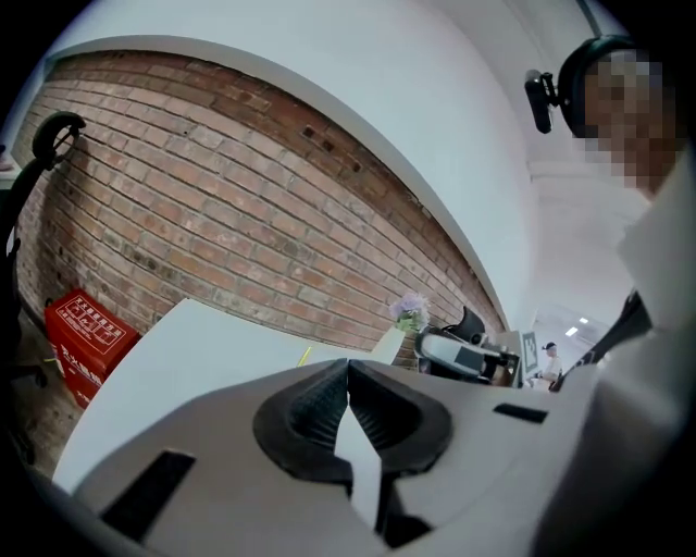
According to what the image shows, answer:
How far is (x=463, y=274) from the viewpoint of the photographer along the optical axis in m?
0.937

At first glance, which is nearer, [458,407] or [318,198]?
[458,407]

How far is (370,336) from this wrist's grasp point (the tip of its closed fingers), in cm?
67.1

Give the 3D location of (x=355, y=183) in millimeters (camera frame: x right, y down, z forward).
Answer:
(24, -330, 522)

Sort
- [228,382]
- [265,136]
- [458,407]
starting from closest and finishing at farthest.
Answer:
[458,407]
[228,382]
[265,136]

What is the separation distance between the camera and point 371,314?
0.703 meters

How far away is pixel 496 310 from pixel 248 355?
2.109 m

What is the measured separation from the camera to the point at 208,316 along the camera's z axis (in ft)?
1.285

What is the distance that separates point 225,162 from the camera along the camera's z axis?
35.1 cm

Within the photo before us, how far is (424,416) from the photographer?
1.83 inches

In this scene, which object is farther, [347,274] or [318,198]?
[347,274]

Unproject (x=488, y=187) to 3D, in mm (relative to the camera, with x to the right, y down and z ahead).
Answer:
(702, -454, 608)

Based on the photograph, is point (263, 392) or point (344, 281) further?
point (344, 281)

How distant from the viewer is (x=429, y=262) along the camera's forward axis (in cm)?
76.7

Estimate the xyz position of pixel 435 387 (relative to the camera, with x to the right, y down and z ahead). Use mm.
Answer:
(42, 53, 65)

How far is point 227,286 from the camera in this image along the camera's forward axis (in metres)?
0.444

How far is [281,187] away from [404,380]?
53.9 centimetres

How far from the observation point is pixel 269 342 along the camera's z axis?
0.462 metres

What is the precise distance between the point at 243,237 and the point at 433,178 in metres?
0.639

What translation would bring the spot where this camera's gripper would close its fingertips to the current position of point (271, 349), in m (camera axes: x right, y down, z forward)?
(-0.233, 0.156, 0.325)

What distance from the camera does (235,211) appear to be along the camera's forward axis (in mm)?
403

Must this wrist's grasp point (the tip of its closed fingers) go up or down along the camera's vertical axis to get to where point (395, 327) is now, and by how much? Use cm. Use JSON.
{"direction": "down", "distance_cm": 10.7}

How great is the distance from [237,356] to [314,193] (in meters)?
0.512

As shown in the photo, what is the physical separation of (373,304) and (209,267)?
2.016 ft

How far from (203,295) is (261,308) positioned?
0.192 m

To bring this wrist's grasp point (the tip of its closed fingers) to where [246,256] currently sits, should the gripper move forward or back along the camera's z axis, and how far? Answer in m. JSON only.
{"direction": "forward", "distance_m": 0.338}

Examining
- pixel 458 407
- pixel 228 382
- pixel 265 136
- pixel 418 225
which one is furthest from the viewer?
pixel 418 225
